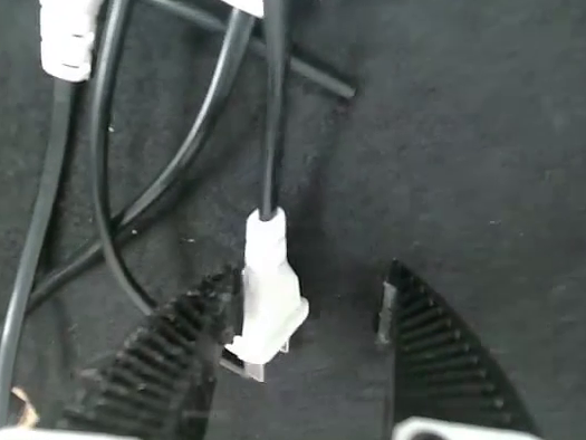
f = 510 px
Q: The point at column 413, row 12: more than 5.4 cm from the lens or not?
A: yep
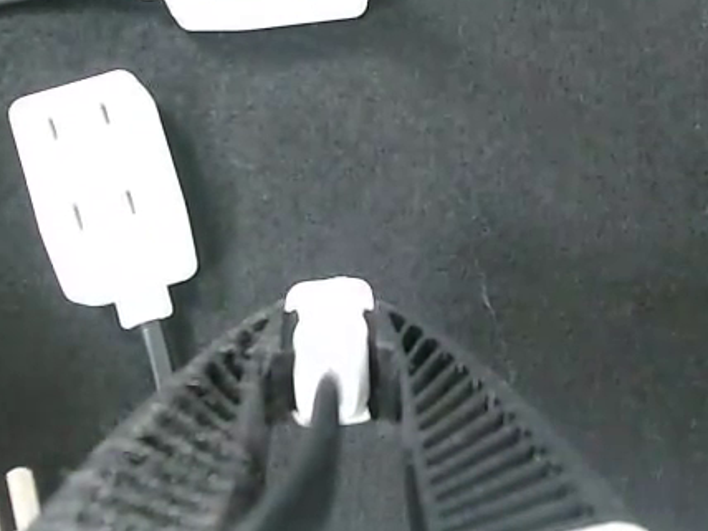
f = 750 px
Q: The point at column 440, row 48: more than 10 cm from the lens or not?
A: yep
